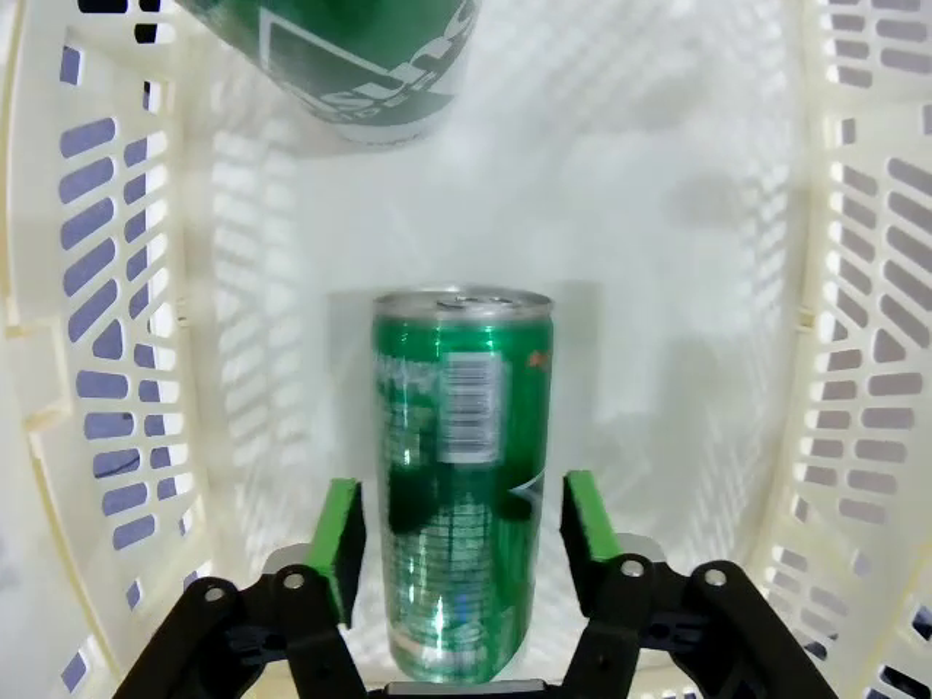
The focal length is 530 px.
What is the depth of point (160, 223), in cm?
14.8
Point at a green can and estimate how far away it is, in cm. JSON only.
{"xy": [462, 466], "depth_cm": 12.7}
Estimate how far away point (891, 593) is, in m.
0.117
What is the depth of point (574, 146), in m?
0.164
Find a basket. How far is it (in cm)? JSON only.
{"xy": [852, 291], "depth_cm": 15.1}
